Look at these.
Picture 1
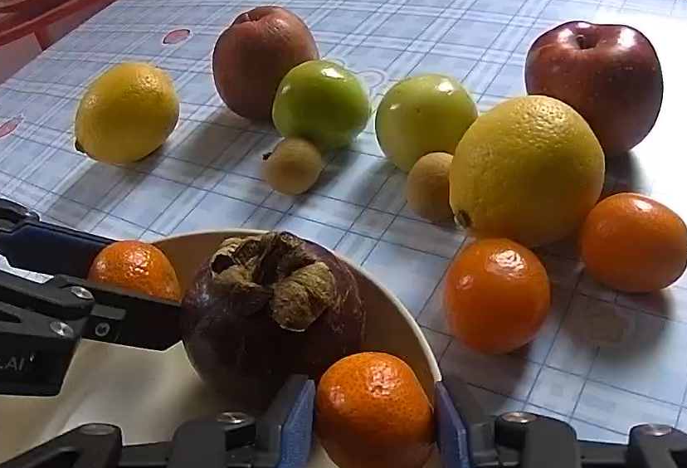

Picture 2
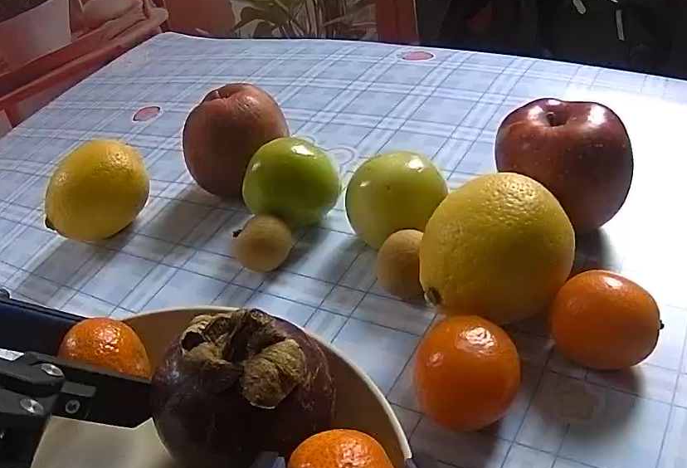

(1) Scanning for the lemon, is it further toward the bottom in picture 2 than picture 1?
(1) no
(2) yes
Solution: 2
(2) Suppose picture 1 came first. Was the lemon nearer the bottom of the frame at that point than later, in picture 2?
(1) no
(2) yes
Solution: 1
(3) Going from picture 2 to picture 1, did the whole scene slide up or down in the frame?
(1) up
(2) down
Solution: 1
